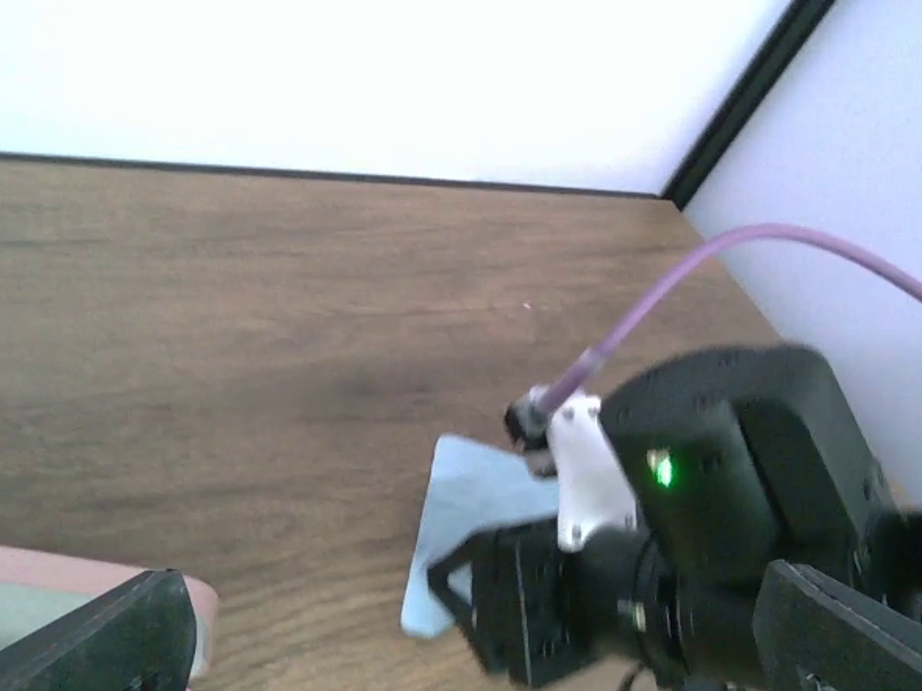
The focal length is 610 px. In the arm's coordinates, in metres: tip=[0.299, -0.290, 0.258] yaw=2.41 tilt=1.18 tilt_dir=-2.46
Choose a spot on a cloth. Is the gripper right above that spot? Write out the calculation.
Cloth: pixel (466, 507)
Spot straight below the gripper: below the picture
Gap right in the picture ≈ 0.085 m
Gap up in the picture ≈ 0.165 m
Picture right, in the arm's axes = (cos(yaw), sin(yaw)) = (cos(2.41), sin(2.41)) = (-0.744, 0.668)
Picture up, in the arm's axes = (-sin(yaw), cos(yaw)) = (-0.668, -0.744)
Move = gap right × picture right + gap up × picture up = 0.085 × (-0.744, 0.668) + 0.165 × (-0.668, -0.744) = (-0.173, -0.066) m
Target = tip + move = (0.299, -0.290) + (-0.173, -0.066) = (0.126, -0.356) m
Distance to move = √((-0.173)² + (-0.066)²) = 0.185 m
Lined up (within 0.02 m)? 0.185 ≥ 0.02, so no
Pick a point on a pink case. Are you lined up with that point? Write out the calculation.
Pink case: pixel (60, 576)
Spot straight below the gripper: below the picture
Gap right in the picture ≈ -0.102 m
Gap up in the picture ≈ 0.059 m
Picture right, in the arm's axes = (cos(yaw), sin(yaw)) = (cos(2.41), sin(2.41)) = (-0.744, 0.668)
Picture up, in the arm's axes = (-sin(yaw), cos(yaw)) = (-0.668, -0.744)
Move = gap right × picture right + gap up × picture up = -0.102 × (-0.744, 0.668) + 0.059 × (-0.668, -0.744) = (0.036, -0.112) m
Target = tip + move = (0.299, -0.290) + (0.036, -0.112) = (0.335, -0.402) m
Distance to move = √(0.036² + (-0.112)²) = 0.118 m
Lined up (within 0.02 m)? 0.118 ≥ 0.02, so no
